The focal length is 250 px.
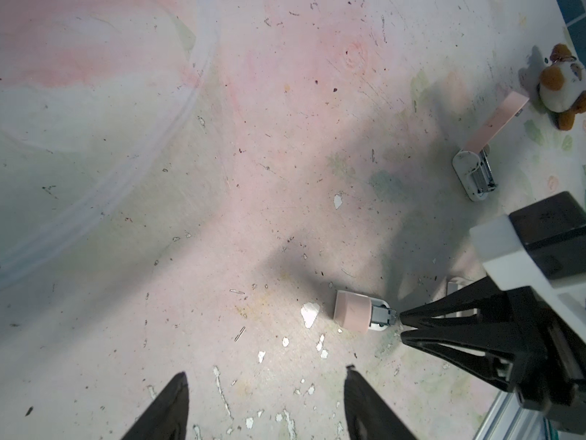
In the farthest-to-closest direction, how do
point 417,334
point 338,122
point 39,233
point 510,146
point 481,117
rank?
1. point 510,146
2. point 481,117
3. point 338,122
4. point 417,334
5. point 39,233

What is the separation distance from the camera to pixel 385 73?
0.948 ft

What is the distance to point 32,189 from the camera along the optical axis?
14.1 cm

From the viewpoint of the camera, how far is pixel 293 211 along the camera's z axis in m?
0.22

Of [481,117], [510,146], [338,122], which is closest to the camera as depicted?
[338,122]

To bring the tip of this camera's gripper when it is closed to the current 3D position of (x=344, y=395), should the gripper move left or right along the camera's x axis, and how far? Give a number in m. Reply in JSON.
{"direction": "right", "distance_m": 0.030}

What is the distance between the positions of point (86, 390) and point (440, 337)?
0.26 metres

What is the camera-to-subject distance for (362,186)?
0.26m

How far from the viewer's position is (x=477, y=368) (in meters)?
0.21

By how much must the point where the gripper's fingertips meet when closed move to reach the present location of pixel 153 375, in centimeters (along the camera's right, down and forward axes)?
(-8.7, 4.4, 6.8)

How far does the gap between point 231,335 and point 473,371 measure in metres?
0.20

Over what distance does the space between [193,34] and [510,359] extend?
321 millimetres

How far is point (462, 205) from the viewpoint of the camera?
12.67 inches

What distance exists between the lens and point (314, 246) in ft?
0.74

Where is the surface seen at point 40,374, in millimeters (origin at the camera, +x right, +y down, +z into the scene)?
(-158, 89, 130)

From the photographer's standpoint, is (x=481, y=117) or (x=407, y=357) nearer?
(x=407, y=357)

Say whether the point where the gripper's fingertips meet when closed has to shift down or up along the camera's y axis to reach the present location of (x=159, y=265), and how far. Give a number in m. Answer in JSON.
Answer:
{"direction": "up", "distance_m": 0.027}

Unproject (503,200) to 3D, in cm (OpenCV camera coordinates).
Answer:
(27.1, -2.1, 35.9)

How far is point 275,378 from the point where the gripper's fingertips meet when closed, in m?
0.12

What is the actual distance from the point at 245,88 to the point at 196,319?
0.18 metres

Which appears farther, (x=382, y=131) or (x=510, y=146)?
(x=510, y=146)

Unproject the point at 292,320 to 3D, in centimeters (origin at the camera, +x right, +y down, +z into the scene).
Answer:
(-0.2, 8.2, 20.8)

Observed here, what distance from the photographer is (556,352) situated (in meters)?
0.17

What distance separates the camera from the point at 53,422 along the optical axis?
129mm

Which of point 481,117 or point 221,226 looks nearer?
point 221,226

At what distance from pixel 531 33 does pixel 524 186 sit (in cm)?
21.5

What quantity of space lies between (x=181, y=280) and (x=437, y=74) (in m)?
0.35
